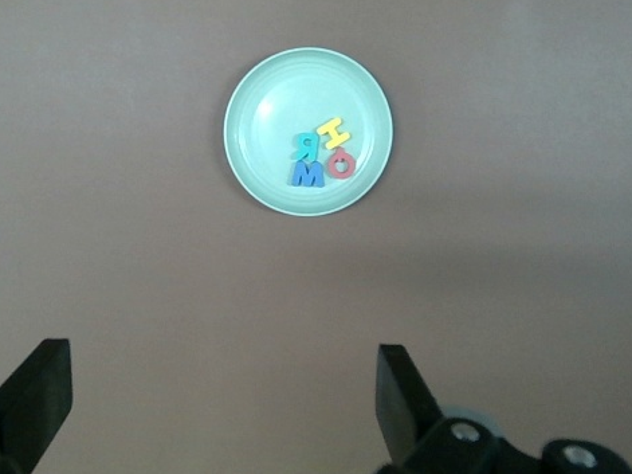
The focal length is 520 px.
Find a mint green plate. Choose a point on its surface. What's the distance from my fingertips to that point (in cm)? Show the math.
Where the fingertips would meet: at (225, 370), depth ≈ 16.4 cm
Mint green plate: at (297, 90), depth ≈ 63.4 cm
Ahead = object depth − fingertip depth = 63.4 − 16.4 = 47.0 cm
Right of the fingertips ≈ 5.8 cm
Down from the fingertips ≈ -16.3 cm
Total distance = √(ahead² + right² + down²) = √(47.0² + 5.8² + (-16.3)²) = 50.1 cm
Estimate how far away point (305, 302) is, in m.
0.66
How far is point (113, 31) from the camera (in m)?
0.64
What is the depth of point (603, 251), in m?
0.65
